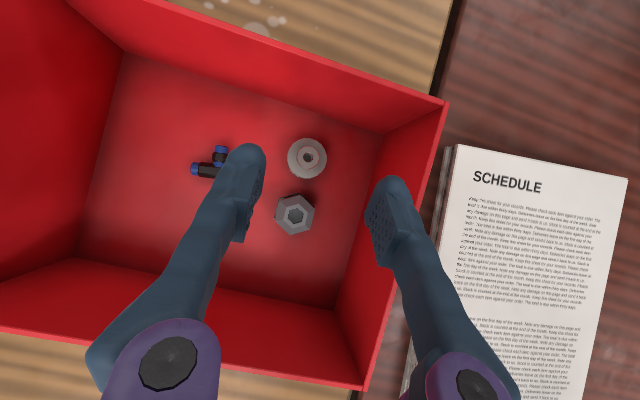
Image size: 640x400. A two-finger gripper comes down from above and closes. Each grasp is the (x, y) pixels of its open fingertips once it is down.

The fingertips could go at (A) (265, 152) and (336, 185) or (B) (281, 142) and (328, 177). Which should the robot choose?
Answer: A

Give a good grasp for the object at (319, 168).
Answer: [[276, 158], [333, 162]]

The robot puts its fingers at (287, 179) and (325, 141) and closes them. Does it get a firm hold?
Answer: No

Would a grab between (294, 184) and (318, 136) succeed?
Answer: No

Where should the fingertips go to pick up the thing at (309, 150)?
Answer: [[277, 143], [336, 171]]

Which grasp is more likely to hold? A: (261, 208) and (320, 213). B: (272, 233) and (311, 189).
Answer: B

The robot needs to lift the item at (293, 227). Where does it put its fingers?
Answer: [[269, 238], [317, 186]]

